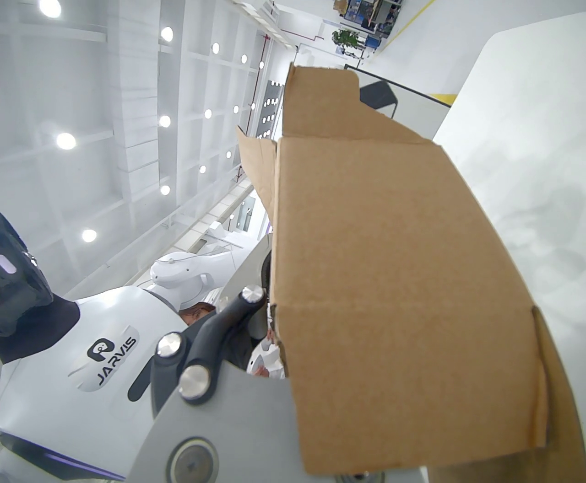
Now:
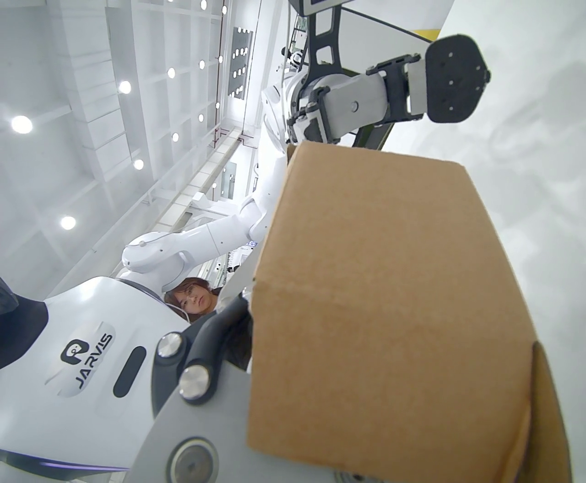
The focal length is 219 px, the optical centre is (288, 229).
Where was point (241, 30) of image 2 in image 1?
[274, 83]
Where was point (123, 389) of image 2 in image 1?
[137, 394]
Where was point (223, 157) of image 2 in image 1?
[243, 191]
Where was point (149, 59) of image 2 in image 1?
[190, 100]
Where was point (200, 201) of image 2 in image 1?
[216, 230]
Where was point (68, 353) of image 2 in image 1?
[95, 350]
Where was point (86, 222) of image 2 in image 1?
[105, 237]
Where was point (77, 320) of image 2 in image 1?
[106, 321]
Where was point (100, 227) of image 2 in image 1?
[118, 244]
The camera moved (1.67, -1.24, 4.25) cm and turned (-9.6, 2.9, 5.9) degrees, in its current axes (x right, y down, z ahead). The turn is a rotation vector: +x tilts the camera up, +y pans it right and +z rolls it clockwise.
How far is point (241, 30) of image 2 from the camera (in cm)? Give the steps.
Match in image 1: (274, 83)
Lens distortion: too large to triangulate
Depth by eye ≈ 519.4 cm
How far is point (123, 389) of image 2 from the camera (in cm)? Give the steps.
Match in image 1: (137, 394)
Lens distortion: too large to triangulate
Depth by eye ≈ 28.3 cm
